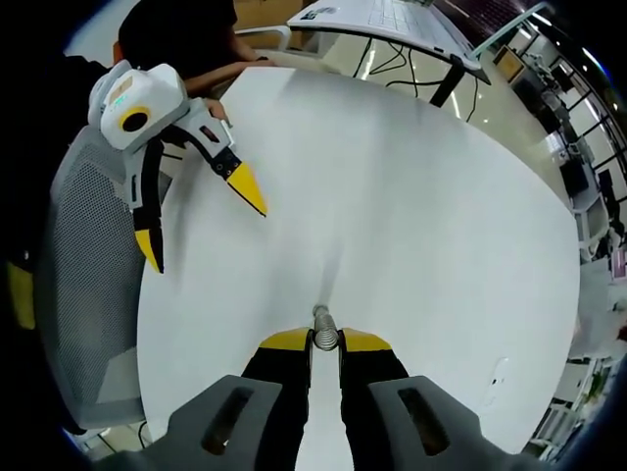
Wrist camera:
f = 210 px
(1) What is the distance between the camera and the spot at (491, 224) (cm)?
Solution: 25.5 cm
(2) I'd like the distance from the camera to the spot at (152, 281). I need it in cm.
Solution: 20.6 cm
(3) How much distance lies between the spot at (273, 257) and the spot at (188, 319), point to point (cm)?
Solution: 13.5 cm
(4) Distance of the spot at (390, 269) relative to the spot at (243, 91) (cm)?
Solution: 36.7 cm
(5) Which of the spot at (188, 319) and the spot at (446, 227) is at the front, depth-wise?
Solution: The spot at (188, 319)
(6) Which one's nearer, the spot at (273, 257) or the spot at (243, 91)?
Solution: The spot at (273, 257)
